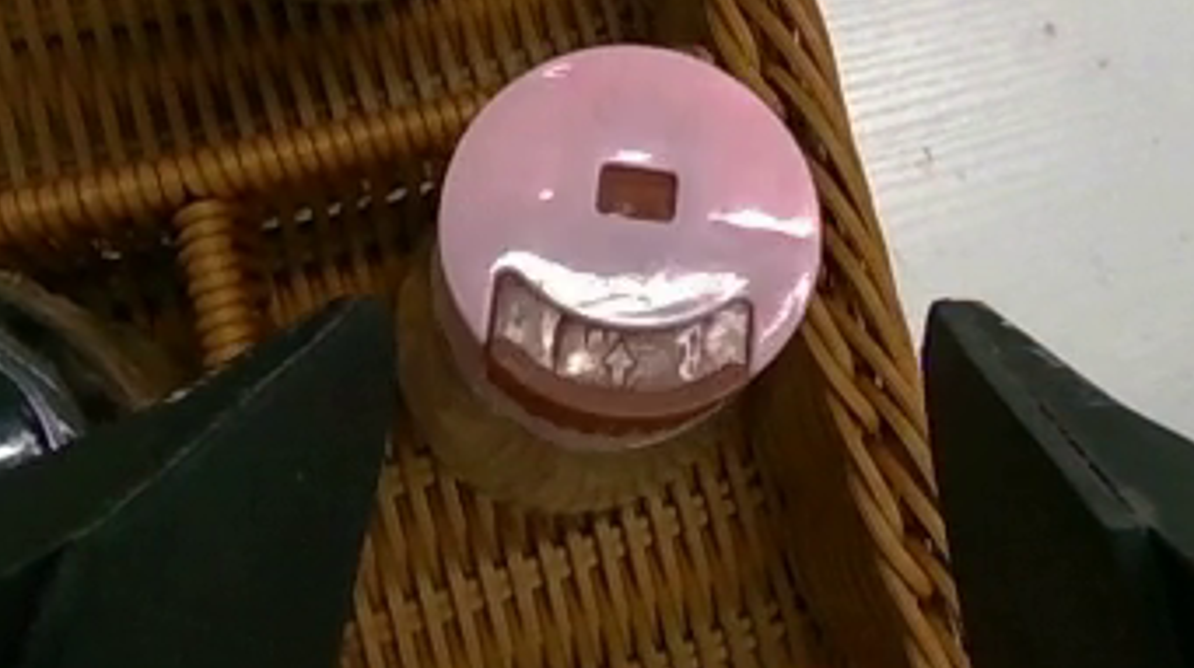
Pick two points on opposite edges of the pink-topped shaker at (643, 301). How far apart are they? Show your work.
Physical span ≈ 4.3 cm
Opposite edges: (443, 201), (766, 362)
Span in the image = √((766 − 443)² + (362 − 201)²) = 361 px
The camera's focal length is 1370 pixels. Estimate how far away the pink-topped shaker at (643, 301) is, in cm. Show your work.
Distance from the camera = focal length × physical span ÷ span in the image = 1370 × 4.3 ÷ 361 = 16.3 cm
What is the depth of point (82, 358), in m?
0.156
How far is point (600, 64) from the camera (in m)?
0.167
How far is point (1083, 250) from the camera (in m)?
0.305
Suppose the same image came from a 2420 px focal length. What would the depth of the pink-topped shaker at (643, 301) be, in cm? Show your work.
Distance from the camera = focal length × physical span ÷ span in the image = 2420 × 4.3 ÷ 361 = 28.8 cm
